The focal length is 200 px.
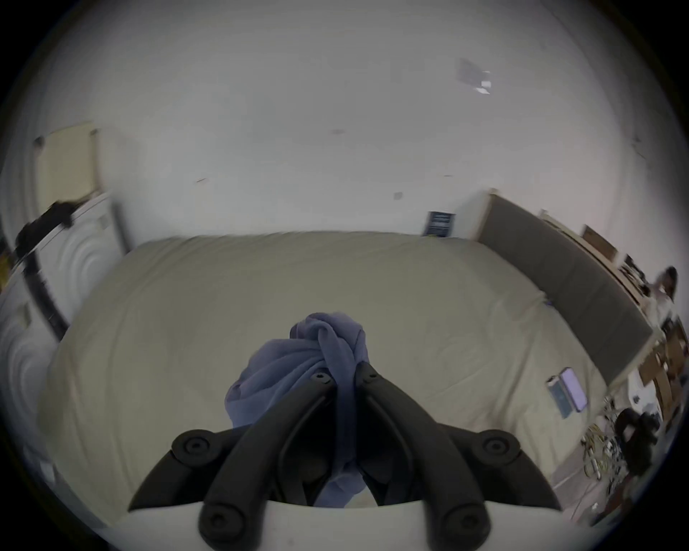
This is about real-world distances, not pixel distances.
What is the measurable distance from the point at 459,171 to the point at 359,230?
693 millimetres

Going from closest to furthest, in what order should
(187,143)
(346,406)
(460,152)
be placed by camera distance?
(346,406)
(187,143)
(460,152)

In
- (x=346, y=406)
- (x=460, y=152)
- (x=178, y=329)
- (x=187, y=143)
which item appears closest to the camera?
(x=346, y=406)

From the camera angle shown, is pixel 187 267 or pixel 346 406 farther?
pixel 187 267

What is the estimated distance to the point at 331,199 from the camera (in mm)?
933

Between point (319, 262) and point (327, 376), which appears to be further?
point (319, 262)

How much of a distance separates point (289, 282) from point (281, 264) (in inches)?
4.22

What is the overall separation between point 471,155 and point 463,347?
3.520 ft

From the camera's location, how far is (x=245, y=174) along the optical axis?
2.522 ft

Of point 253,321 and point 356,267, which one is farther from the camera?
point 356,267

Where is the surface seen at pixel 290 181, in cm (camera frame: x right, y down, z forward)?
(-24.8, -42.9, 84.0)

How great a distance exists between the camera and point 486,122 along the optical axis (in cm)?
77.4

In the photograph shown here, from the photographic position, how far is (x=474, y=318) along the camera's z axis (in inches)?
21.81

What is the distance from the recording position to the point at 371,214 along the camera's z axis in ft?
3.347

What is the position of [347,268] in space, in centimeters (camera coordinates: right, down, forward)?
(0.8, -2.6, 71.2)

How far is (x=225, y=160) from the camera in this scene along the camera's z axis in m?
0.707

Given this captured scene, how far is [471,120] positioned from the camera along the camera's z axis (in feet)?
2.515

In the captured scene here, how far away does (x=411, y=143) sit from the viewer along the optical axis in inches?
32.67

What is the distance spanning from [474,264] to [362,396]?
96.1 centimetres

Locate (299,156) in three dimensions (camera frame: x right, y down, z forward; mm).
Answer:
(-201, -524, 783)

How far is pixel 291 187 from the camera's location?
0.856 metres

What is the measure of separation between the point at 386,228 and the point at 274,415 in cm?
109.9

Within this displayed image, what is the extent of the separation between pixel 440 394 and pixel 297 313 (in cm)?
39.9
